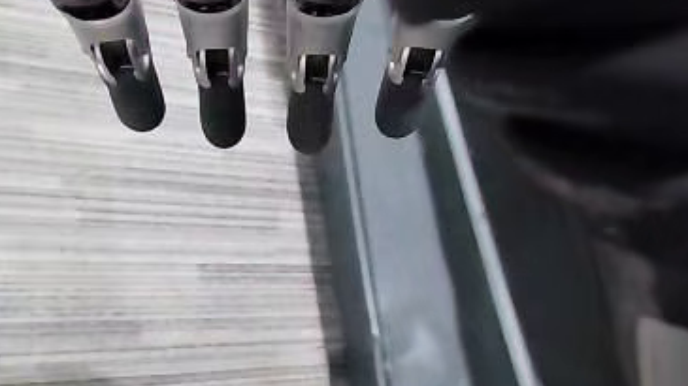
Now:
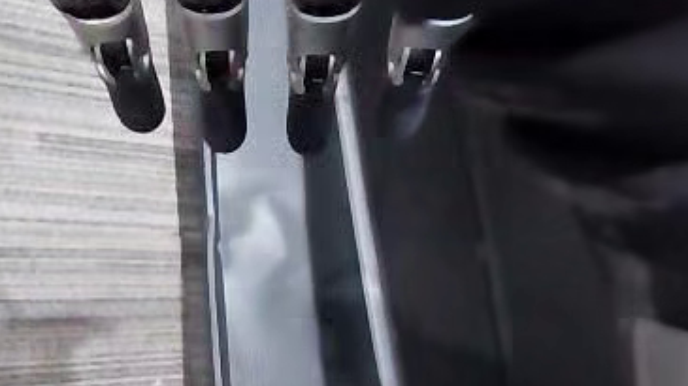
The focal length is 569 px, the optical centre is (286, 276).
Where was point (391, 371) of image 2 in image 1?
out of view
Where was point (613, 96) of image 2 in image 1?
on the gripper
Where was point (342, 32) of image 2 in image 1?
on the gripper
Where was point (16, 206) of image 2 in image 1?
[185, 334]
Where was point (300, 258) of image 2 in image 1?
[459, 370]
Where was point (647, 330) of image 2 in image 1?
on the gripper
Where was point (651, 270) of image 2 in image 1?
on the gripper
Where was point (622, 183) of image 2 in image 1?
on the gripper
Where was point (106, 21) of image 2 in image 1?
on the gripper
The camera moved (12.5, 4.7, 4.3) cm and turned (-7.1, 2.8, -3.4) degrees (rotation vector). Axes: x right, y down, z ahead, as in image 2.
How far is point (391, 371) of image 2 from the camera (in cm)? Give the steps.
Same point in image 1: out of view, so can't triangulate
Depth ≈ 53.7 cm
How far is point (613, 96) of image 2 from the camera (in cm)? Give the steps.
Same point in image 1: it moves with the camera, so can't triangulate
Depth ≈ 6.5 cm
